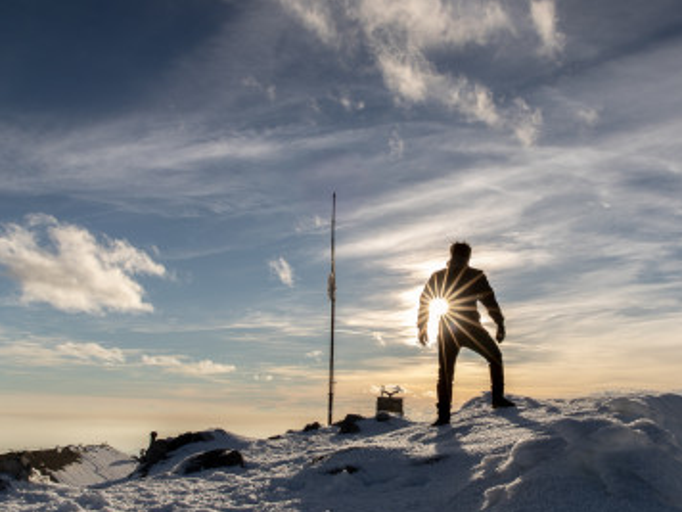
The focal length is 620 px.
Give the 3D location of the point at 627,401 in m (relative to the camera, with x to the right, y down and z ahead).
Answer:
(3.59, 1.85, 7.37)

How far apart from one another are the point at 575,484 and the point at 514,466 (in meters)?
0.73

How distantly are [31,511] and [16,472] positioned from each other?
1.67 meters

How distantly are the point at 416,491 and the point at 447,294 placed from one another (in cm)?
470

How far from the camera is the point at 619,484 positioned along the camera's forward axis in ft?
14.7

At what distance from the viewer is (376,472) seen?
23.6 ft

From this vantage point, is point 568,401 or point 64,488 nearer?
point 64,488

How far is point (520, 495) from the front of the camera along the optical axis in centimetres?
468

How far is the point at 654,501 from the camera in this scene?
166 inches

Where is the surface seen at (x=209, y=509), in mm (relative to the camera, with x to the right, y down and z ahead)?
(-1302, 2589, 6369)

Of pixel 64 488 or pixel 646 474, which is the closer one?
pixel 646 474

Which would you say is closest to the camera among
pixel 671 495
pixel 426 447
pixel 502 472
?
pixel 671 495

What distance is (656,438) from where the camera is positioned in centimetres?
548

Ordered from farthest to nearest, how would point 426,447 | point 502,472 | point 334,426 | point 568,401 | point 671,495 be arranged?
point 334,426 > point 568,401 > point 426,447 > point 502,472 > point 671,495

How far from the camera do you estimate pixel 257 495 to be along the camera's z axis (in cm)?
711

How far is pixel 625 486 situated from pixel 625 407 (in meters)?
3.11

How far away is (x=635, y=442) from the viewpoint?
16.1 feet

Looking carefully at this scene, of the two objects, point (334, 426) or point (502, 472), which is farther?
point (334, 426)

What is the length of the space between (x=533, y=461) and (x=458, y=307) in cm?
527

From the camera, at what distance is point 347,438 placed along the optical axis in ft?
36.1

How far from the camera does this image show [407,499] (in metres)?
6.01

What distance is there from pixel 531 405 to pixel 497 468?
4.77 meters

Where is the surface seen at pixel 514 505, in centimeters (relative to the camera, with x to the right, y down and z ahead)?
(134, 193, 458)
